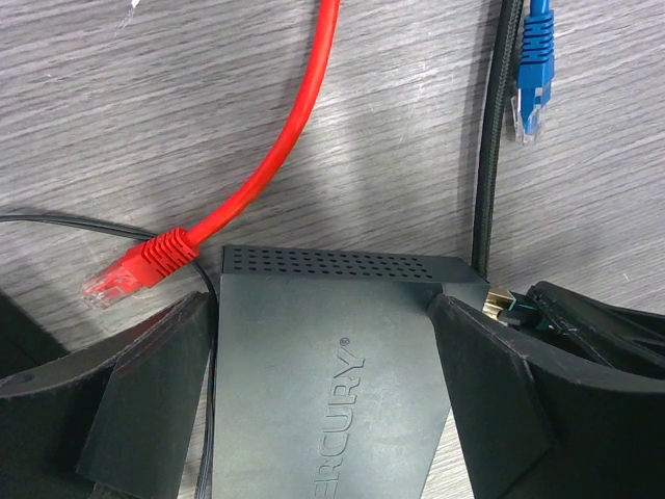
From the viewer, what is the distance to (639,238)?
0.192m

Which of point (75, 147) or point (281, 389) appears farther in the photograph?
point (281, 389)

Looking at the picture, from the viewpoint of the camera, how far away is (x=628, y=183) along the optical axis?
17.8 centimetres

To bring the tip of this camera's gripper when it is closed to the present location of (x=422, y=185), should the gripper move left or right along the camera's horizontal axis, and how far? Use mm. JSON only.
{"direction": "right", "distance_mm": 38}

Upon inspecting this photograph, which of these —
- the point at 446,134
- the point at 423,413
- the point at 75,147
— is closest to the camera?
the point at 75,147

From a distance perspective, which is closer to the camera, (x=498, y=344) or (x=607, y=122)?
(x=498, y=344)

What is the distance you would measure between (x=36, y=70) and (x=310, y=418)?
0.149m

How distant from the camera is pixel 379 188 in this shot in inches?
6.09

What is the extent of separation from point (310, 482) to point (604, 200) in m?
0.180

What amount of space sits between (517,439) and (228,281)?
0.299ft

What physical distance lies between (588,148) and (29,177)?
0.678ft

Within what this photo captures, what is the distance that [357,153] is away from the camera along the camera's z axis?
0.484 ft

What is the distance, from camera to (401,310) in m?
0.149

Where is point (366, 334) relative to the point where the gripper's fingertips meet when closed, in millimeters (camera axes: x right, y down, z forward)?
(15, 12, 1)

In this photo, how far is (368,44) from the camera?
133 millimetres

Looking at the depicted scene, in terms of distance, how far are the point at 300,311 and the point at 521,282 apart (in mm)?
109

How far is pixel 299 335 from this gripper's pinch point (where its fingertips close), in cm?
1.5

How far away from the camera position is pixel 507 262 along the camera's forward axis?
0.182 meters

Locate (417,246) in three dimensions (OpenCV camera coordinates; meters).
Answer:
(0.034, -0.002, 0.168)

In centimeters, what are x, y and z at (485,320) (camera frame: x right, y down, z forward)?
(4.1, 1.9, 11.1)

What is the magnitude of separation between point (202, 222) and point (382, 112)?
74 millimetres

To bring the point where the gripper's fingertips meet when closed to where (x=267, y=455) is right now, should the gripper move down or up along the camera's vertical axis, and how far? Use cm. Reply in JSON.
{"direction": "down", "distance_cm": 6.5}

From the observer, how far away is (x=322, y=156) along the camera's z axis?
145mm

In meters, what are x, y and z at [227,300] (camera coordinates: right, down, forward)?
(-0.035, 0.016, 0.134)

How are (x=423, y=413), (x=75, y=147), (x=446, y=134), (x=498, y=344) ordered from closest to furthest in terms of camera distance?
(x=498, y=344) → (x=75, y=147) → (x=446, y=134) → (x=423, y=413)

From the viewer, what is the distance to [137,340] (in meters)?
0.095

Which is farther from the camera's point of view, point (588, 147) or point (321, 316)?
point (588, 147)
